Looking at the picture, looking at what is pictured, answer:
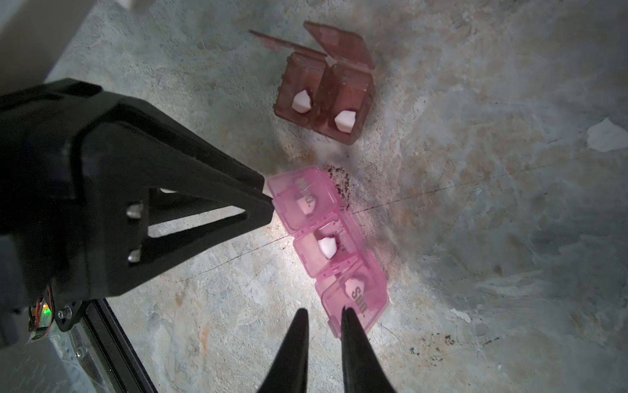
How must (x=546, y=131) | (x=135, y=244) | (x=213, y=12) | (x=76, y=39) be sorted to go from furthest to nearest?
1. (x=76, y=39)
2. (x=213, y=12)
3. (x=546, y=131)
4. (x=135, y=244)

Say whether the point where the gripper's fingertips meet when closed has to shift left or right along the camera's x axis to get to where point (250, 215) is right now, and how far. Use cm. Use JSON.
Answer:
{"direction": "left", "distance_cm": 3.7}

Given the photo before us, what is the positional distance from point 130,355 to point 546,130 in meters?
0.399

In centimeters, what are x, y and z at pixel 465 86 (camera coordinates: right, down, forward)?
(8.5, -5.8, 12.7)

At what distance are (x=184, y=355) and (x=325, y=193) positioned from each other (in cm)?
20.9

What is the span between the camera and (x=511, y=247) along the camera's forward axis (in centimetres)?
12.4

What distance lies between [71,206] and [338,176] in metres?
0.128

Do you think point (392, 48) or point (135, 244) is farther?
point (392, 48)

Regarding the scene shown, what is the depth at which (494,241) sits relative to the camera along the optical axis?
126 mm

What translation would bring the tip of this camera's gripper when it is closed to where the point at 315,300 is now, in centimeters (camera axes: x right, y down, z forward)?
(-0.2, 2.3, 6.9)

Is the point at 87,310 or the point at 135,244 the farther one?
the point at 87,310

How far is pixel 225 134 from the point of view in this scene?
18.5 cm

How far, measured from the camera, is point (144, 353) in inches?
9.19

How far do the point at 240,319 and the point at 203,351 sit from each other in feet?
0.185

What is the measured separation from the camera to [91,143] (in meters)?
0.070

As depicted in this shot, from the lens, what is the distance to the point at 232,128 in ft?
0.598

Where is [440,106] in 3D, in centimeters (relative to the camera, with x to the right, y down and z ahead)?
(7.3, -4.9, 13.2)

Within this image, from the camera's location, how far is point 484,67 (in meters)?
0.124

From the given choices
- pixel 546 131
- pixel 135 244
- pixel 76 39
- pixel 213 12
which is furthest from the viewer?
pixel 76 39

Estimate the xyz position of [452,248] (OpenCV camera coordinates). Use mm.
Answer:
(81, 30, 134)

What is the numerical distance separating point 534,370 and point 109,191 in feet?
0.724

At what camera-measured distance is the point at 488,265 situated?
12.8 centimetres

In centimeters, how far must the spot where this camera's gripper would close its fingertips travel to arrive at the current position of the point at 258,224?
5.8

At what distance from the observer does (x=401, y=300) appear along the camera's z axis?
14.5 centimetres

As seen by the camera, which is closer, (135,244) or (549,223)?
(135,244)

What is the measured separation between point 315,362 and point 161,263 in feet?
0.430

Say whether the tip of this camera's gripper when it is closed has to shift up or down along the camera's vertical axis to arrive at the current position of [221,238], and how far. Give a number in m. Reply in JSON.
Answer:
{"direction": "up", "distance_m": 0.029}
